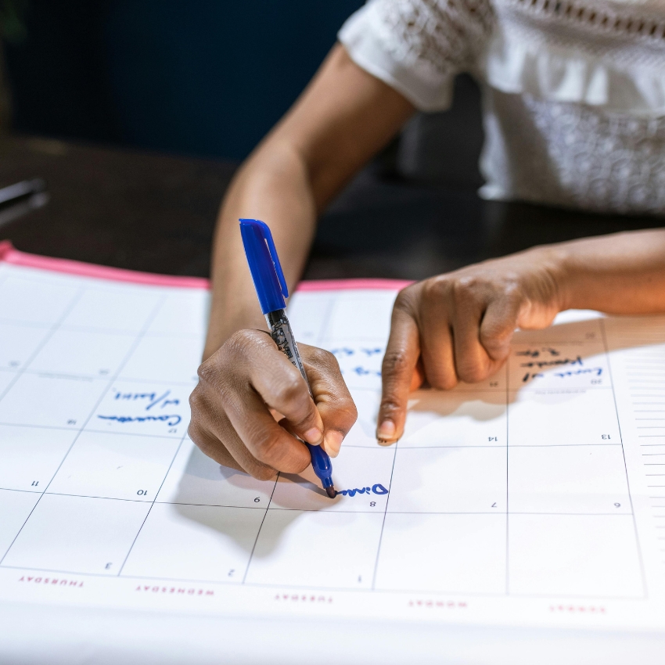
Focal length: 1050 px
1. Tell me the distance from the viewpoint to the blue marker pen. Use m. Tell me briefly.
The depth is 0.522 m.
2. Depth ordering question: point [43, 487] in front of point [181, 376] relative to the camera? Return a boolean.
True
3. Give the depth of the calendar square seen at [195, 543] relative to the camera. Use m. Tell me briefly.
The calendar square seen at [195, 543] sits about 0.499 m away.
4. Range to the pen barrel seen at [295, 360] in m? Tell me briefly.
Somewhere near 0.518 m.
